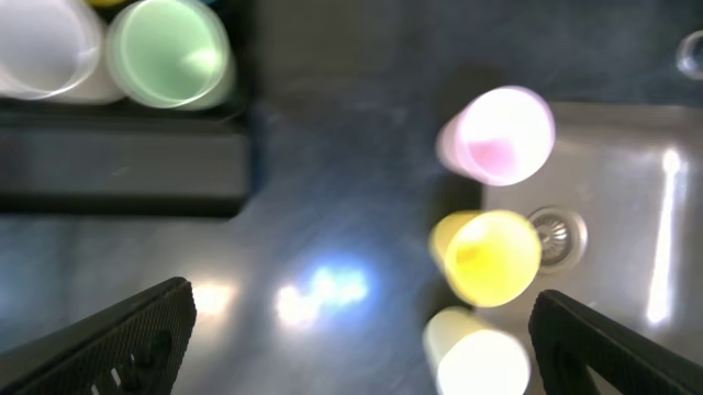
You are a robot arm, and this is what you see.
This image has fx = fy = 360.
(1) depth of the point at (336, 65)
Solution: 353 mm
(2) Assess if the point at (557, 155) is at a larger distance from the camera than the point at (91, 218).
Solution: yep
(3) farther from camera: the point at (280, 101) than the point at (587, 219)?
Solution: nope
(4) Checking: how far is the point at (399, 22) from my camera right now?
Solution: 357 mm
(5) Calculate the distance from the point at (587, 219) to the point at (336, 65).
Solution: 330 mm
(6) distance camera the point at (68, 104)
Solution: 319 mm
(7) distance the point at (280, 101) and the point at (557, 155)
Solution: 305 mm
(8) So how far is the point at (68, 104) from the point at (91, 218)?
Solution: 107 mm
